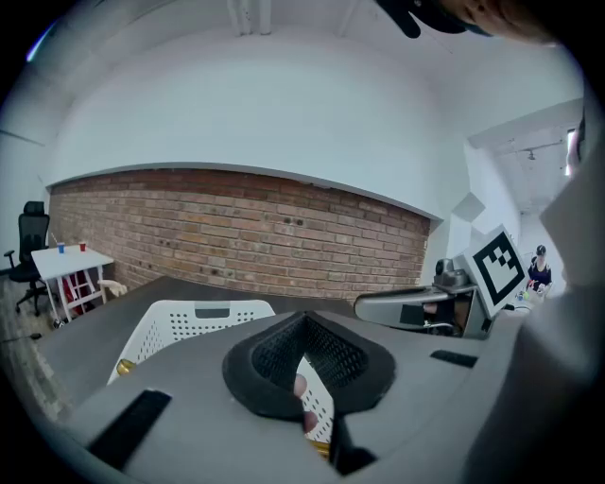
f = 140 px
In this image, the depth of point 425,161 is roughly 773 mm.
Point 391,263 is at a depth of 928 mm.
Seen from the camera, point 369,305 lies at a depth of 140 mm.
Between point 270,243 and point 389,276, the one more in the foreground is point 270,243.
